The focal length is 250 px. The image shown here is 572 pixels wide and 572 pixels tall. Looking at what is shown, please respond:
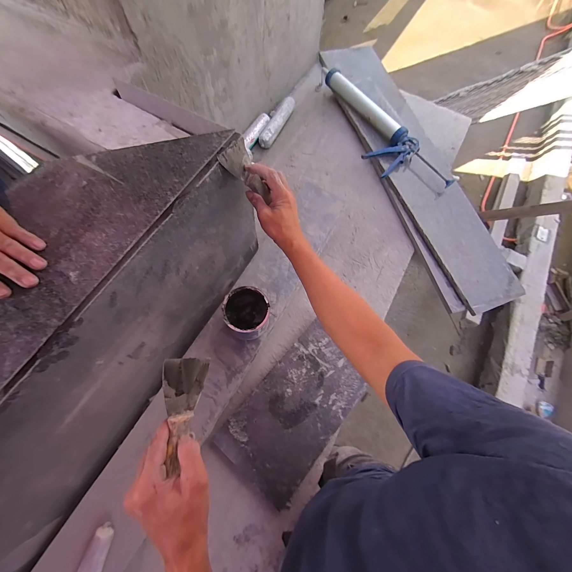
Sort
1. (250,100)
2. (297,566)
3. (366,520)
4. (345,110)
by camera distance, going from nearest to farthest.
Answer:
(366,520), (297,566), (250,100), (345,110)

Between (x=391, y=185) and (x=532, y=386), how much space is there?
1583 mm

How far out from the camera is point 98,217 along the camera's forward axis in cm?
36.0

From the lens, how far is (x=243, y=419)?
24.51 inches

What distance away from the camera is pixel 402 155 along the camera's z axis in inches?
36.31

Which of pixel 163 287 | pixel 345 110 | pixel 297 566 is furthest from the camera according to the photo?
pixel 345 110

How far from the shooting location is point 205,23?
2.017 feet

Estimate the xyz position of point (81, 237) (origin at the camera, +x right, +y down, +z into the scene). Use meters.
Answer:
(-0.282, -0.067, 0.348)

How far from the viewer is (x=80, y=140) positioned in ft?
1.46

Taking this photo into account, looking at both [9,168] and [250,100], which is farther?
[250,100]

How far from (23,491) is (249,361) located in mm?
414

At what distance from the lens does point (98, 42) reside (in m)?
0.54

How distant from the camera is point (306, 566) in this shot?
297 millimetres

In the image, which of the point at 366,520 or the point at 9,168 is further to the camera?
the point at 9,168

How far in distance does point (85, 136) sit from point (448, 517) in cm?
69.0

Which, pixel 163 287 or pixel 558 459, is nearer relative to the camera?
pixel 558 459

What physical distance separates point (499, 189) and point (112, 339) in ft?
8.71

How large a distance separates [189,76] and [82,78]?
243 millimetres

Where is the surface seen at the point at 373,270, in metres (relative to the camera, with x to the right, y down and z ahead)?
(0.282, -0.050, 0.817)

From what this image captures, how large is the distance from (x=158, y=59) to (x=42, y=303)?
1.880 ft

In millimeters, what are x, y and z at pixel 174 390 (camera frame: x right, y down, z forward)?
(-149, 140, 338)

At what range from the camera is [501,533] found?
0.15 meters

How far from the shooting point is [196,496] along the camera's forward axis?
28.9 centimetres
